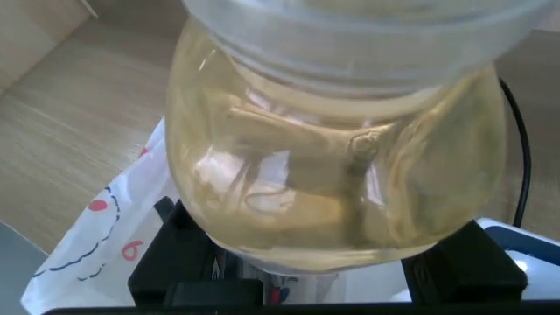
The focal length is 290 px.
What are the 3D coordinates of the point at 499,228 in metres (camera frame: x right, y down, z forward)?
(0.143, 0.047, 0.183)

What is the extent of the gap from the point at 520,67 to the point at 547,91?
4.1 cm

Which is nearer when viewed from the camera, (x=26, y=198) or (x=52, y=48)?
(x=26, y=198)

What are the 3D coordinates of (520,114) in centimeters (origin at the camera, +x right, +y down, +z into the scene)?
(25.5, -4.4, 29.8)

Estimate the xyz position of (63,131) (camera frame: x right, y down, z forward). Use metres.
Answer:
(-0.288, -0.032, 0.379)

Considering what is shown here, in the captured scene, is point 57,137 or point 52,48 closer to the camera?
point 57,137

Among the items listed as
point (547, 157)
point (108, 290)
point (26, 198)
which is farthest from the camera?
point (26, 198)

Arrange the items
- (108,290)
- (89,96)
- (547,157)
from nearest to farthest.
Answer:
1. (108,290)
2. (547,157)
3. (89,96)

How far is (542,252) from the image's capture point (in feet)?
0.570

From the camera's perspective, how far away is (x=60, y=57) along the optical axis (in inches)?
18.41

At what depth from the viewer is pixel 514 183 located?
0.264m

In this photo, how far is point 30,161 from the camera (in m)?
0.361

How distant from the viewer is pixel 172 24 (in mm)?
473

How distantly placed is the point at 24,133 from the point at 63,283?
0.330 metres

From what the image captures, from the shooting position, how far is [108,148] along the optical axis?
353 mm

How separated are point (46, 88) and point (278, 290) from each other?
455 mm

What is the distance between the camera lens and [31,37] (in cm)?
44.7

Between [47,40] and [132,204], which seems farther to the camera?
[47,40]

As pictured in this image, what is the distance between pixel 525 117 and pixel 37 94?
64.1cm

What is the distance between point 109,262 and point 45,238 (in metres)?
0.173

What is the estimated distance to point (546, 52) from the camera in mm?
342

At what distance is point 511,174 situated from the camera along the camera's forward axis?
0.882 ft

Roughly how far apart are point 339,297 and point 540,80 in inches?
13.12
